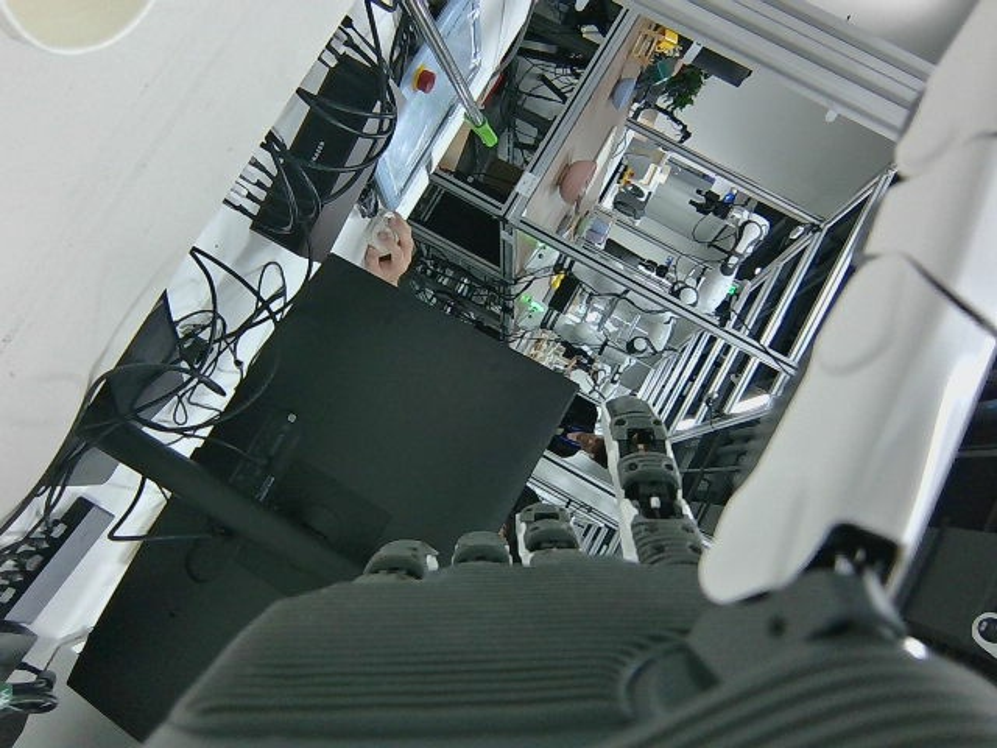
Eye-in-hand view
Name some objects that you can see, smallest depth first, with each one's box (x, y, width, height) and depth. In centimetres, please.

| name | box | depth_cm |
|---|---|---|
| black computer monitor | [70, 259, 505, 480] | 74.3 |
| black power strip | [0, 497, 112, 126] | 75.4 |
| red emergency stop button | [414, 67, 22, 27] | 94.7 |

